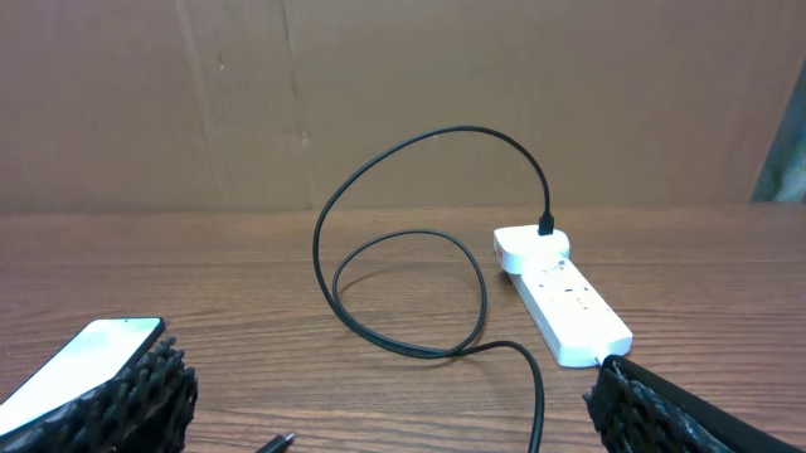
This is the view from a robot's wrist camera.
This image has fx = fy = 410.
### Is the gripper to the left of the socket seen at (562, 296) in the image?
Yep

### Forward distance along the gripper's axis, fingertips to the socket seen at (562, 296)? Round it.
Approximately 0.24 m

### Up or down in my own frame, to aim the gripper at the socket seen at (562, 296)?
Down

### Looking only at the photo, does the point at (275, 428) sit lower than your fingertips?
Yep

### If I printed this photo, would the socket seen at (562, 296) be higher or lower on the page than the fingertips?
Higher

